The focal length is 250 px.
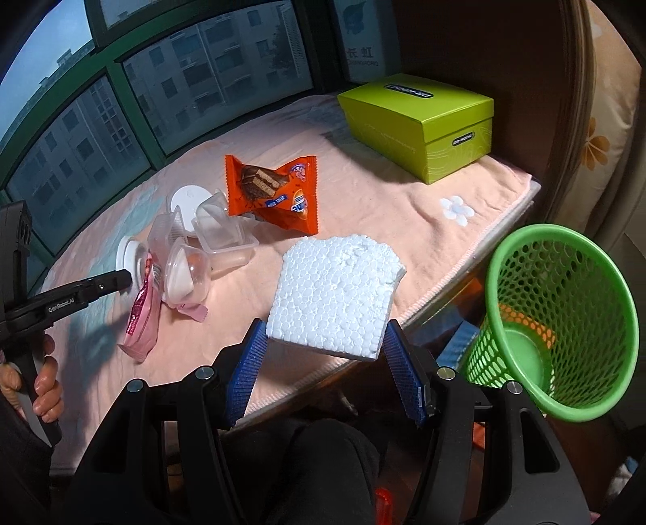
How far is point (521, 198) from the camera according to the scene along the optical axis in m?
0.227

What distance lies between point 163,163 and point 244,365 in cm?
77.8

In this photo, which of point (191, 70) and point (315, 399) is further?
point (191, 70)

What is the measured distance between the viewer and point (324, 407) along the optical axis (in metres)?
0.291

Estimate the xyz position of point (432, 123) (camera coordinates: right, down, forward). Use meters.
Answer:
(0.113, -0.145, 0.215)

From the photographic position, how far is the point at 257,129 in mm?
560

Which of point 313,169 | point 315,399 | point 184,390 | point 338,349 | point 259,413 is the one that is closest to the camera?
point 184,390

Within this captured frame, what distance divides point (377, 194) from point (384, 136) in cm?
9.4

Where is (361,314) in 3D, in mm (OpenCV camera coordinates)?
(17, 24, 110)

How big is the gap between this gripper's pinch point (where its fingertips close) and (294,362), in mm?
69

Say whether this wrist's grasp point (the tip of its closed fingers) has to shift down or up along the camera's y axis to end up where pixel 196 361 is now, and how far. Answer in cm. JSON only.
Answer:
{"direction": "down", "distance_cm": 5.6}

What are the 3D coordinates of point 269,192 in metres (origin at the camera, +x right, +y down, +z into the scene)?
(-0.051, -0.063, 0.219)

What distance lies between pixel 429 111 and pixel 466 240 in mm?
147

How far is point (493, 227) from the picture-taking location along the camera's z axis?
0.713 ft

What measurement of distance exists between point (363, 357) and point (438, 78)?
1.393 ft

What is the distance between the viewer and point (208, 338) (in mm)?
207

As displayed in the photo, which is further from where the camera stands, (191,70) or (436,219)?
(191,70)

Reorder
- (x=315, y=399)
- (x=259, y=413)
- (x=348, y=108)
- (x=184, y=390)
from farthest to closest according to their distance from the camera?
(x=348, y=108) > (x=315, y=399) > (x=259, y=413) > (x=184, y=390)

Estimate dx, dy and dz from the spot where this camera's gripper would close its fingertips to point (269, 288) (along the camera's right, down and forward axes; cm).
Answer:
(-5.4, -1.1, 10.0)

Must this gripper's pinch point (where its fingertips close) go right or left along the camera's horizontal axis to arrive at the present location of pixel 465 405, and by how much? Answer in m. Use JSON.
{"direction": "right", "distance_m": 0.040}

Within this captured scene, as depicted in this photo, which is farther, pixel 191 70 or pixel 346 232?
pixel 191 70

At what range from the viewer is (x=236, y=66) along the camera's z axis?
55.2cm

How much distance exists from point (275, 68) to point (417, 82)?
567 millimetres

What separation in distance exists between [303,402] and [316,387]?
1.08 inches

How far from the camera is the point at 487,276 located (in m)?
0.231

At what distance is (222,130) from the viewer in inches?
25.50

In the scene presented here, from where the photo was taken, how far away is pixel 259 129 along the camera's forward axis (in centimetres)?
55.7
